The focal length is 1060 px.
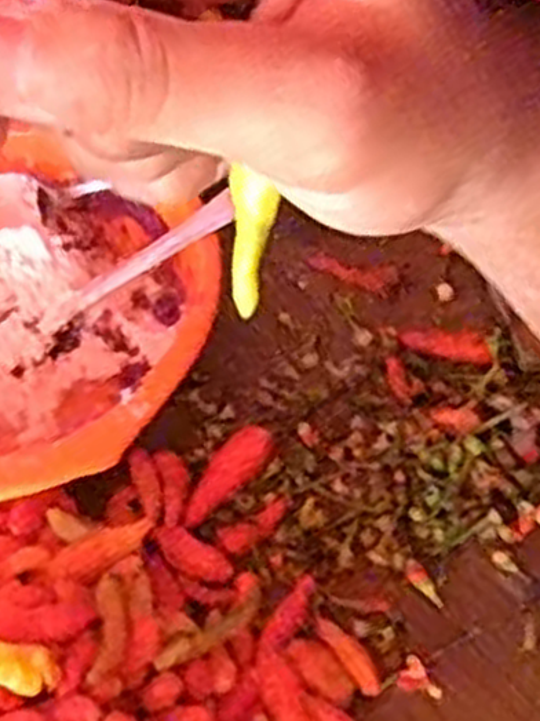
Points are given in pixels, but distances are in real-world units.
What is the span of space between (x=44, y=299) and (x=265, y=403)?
0.352 feet

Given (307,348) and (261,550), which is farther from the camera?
(307,348)

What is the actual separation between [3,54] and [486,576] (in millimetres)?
311

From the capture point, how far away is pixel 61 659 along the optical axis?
34.8cm

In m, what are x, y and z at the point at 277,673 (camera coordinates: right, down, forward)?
(0.003, 0.107, 0.382)

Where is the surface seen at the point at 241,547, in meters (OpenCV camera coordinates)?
(-0.010, 0.071, 0.420)

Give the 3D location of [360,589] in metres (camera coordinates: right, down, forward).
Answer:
(0.034, 0.085, 0.410)

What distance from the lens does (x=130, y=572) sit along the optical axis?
1.288 feet

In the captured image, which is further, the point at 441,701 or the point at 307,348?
the point at 307,348

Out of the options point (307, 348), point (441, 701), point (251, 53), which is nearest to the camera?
point (251, 53)

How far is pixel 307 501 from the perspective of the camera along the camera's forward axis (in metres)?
0.432

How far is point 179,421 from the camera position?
18.06 inches

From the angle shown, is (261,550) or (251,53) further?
(261,550)

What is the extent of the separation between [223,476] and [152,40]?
0.297 m

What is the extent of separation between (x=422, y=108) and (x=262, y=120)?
30 millimetres

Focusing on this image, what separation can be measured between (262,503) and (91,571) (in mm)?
77

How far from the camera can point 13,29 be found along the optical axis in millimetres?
156

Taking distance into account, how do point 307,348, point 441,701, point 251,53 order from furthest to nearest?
point 307,348
point 441,701
point 251,53

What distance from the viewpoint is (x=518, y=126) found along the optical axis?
0.647ft

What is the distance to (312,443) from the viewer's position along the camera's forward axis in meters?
0.450

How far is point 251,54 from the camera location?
0.525ft

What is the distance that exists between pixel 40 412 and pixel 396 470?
15.2 centimetres

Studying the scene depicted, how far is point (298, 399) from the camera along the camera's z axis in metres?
0.463
